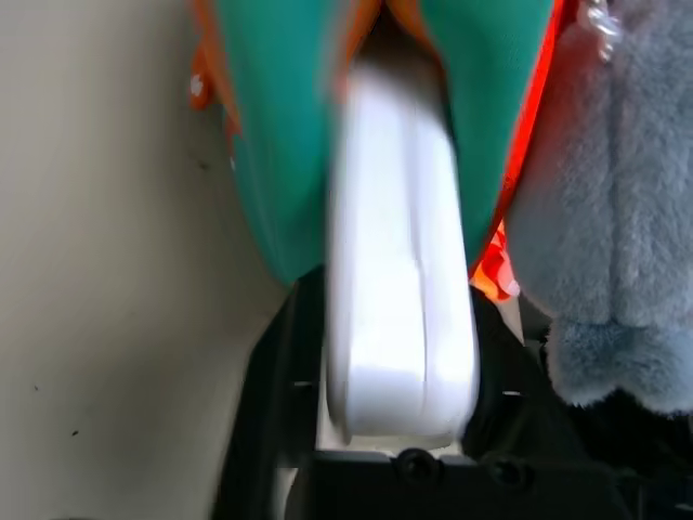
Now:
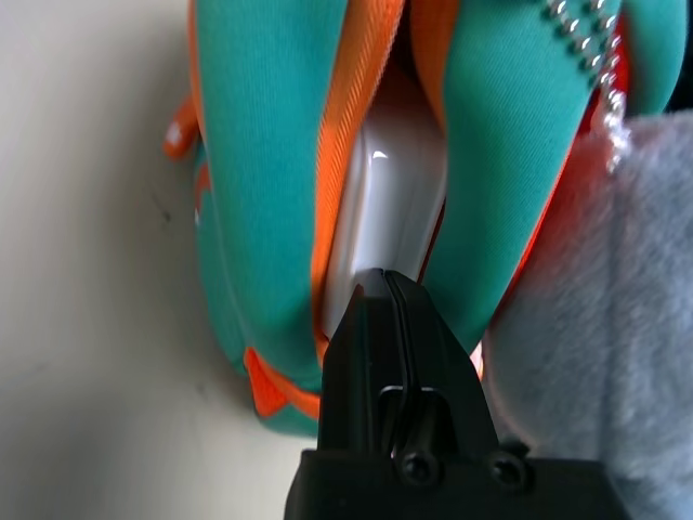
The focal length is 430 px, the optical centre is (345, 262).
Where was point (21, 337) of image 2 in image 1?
[111, 301]
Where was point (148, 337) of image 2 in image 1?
[213, 283]
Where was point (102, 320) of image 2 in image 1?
[170, 275]
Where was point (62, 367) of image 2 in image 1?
[150, 320]
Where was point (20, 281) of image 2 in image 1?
[96, 255]
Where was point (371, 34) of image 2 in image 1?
out of view
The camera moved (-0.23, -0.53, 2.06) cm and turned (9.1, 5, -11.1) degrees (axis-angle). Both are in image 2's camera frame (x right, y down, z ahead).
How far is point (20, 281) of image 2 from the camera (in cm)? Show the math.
In image 1: (96, 255)
Lens distortion: small
Without the rotation = (96, 255) rotated by (-9.1, -5, 11.1) degrees = (43, 270)
Parallax in x = 43 − 20 = 23 px
Pixels from centre = 43 − 345 = -302 px
Depth = (focal length × move right − pixels from centre × move ahead) / parallax = (430 × (-0.23) − (-302) × 2.06) / 23 = (-98.9 − (-622.12)) / 23 = 523.22 / 23 = 22.7 cm
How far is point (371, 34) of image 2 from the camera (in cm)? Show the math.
In image 1: out of view, so can't triangulate
Depth ≈ 8.2 cm
